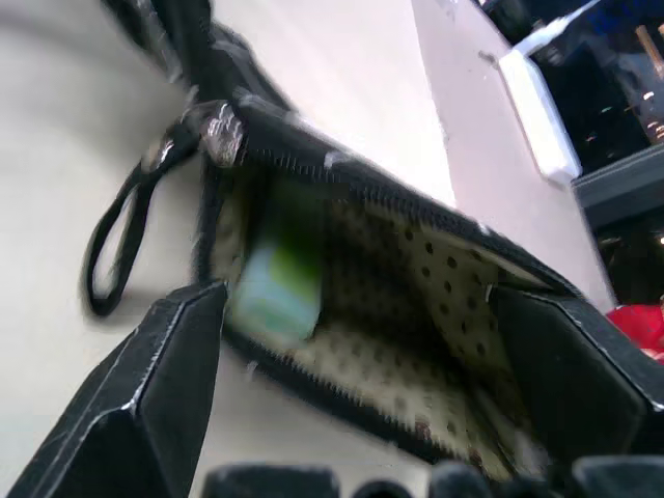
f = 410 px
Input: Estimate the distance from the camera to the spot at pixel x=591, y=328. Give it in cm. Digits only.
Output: 7.0
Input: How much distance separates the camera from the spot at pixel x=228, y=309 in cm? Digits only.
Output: 10.7
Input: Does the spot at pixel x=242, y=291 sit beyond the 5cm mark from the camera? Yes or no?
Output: yes
